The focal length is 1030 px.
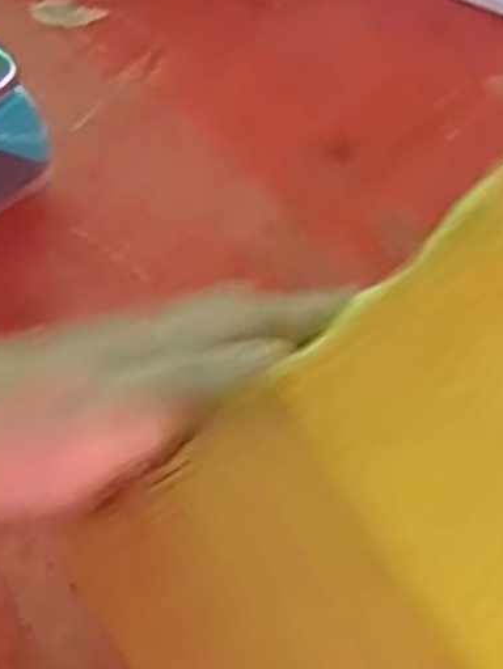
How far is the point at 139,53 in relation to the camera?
0.643 meters

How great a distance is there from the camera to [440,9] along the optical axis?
2.301ft

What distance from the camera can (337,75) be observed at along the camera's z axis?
0.650 meters

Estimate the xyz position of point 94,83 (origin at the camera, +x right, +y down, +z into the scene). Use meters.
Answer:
(-0.097, -0.156, 0.623)

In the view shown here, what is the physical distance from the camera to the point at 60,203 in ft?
1.838

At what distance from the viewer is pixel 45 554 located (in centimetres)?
46.7

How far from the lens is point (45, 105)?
0.597 metres

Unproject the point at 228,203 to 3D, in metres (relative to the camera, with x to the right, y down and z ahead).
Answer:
(-0.013, -0.076, 0.592)

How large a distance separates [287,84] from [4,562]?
340 mm

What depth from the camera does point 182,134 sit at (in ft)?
2.007

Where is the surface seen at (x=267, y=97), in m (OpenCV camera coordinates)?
(0.010, -0.148, 0.633)

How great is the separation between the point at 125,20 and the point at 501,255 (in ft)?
1.469

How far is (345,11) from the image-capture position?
0.685 meters

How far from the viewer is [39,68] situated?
2.003ft
